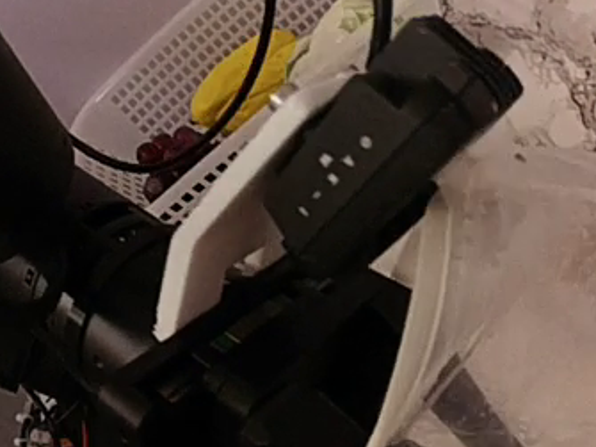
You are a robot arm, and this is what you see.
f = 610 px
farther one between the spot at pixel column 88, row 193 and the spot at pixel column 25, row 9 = spot at pixel column 25, row 9
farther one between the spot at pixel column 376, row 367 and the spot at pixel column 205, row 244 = spot at pixel column 376, row 367
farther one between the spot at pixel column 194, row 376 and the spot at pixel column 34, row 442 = spot at pixel column 34, row 442
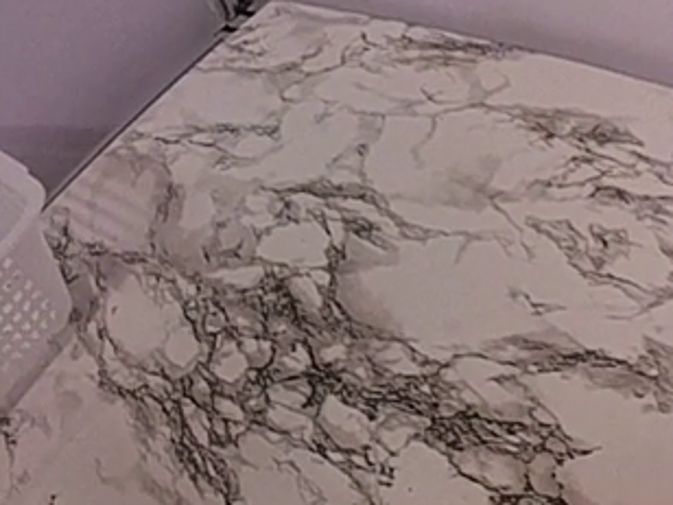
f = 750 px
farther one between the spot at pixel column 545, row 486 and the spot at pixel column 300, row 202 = spot at pixel column 300, row 202
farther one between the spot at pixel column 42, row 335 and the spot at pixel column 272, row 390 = spot at pixel column 42, row 335
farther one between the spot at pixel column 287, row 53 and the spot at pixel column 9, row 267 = spot at pixel column 287, row 53
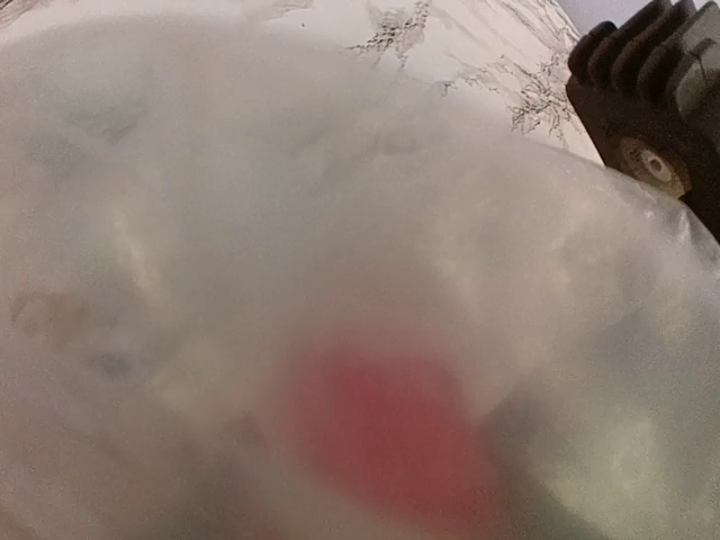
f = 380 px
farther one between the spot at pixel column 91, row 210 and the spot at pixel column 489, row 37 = spot at pixel column 489, row 37
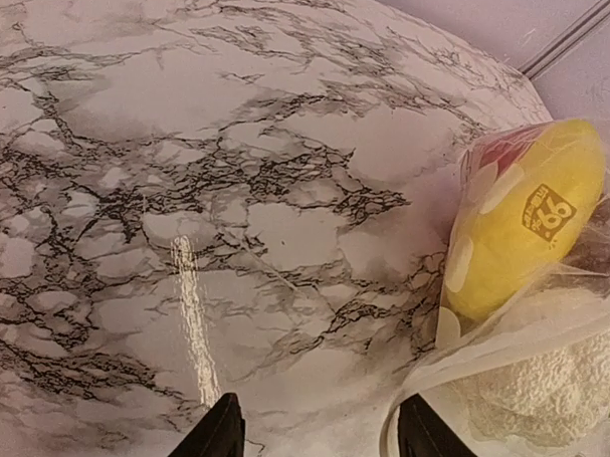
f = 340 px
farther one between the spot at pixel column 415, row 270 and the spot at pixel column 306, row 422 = spot at pixel column 415, row 270
